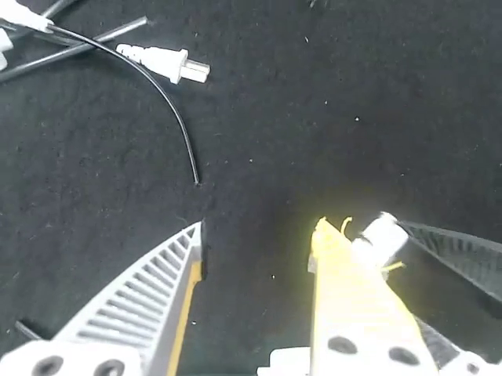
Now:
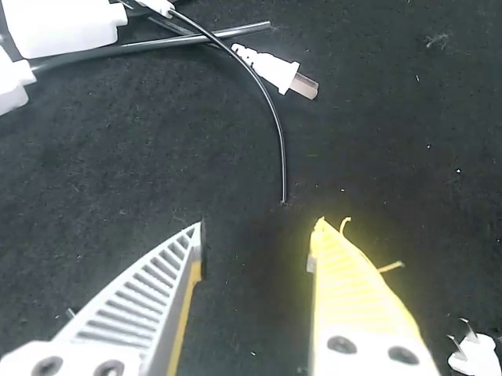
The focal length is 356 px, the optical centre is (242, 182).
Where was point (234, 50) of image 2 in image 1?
[120, 51]
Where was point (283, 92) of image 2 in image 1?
[176, 82]
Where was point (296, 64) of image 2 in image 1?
[185, 51]
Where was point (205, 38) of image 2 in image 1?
[90, 46]
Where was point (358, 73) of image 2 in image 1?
[249, 46]
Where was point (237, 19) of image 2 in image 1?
[122, 17]
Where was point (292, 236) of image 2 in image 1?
[212, 212]
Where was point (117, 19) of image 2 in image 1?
[2, 45]
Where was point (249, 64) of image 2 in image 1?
[138, 62]
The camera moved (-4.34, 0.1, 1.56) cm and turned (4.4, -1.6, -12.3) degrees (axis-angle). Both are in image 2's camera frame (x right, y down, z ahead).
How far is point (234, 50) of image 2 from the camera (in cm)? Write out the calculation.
Match in image 1: (120, 51)
Lens distortion: small
Corrected for the turn = (120, 51) rotated by (-4.4, 1.6, 12.3) degrees = (161, 61)
Disparity in x = 161 - 234 = -73 px
Pixels from centre = 161 - 242 = -81 px
Depth = (focal length · move right - pixels from centre · move ahead) / disparity = (356 · (-4.34) - (-81) · 1.56) / (-73) = (-1545.04 - (-126.36)) / (-73) = -1418.68 / (-73) = 19.4 cm
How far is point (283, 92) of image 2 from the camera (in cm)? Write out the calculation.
Match in image 1: (176, 82)
Lens distortion: small
Corrected for the turn = (176, 82) rotated by (-4.4, 1.6, 12.3) degrees = (207, 101)
Disparity in x = 207 - 283 = -76 px
Pixels from centre = 207 - 242 = -35 px
Depth = (focal length · move right - pixels from centre · move ahead) / disparity = (356 · (-4.34) - (-35) · 1.56) / (-76) = (-1545.04 - (-54.6)) / (-76) = -1490.44 / (-76) = 19.6 cm
